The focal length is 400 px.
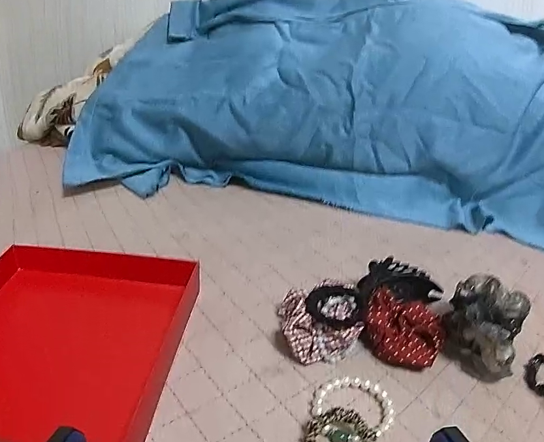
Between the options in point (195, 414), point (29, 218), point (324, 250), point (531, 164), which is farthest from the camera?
point (531, 164)

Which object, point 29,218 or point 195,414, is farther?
point 29,218

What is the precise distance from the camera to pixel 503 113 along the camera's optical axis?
1.867 ft

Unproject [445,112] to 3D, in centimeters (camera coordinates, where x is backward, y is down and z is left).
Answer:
(-59.2, -18.7, -27.5)

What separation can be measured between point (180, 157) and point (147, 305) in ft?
1.182

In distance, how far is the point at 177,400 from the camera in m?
0.283

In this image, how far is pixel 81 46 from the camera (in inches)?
37.86

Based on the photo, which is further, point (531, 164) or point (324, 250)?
point (531, 164)

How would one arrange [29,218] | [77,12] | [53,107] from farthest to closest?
1. [77,12]
2. [53,107]
3. [29,218]

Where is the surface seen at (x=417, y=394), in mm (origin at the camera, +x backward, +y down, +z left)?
(-304, 143, -127)

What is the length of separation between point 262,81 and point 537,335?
1.855 ft

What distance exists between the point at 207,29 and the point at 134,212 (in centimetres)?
51.9

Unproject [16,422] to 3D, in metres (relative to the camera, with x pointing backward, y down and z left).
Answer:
(-0.235, 0.144, 0.200)

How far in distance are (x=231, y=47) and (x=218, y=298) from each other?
22.01 inches

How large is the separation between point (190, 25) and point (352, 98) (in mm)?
471

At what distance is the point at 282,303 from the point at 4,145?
1.212m

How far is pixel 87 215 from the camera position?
0.553m

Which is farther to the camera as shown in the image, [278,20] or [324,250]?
[278,20]

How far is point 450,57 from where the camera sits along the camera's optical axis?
0.587 meters

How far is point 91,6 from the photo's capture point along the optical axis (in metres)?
0.906

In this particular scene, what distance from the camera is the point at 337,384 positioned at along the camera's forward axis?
12.06 inches

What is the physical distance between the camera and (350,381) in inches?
12.17

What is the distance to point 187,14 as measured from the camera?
85.4cm
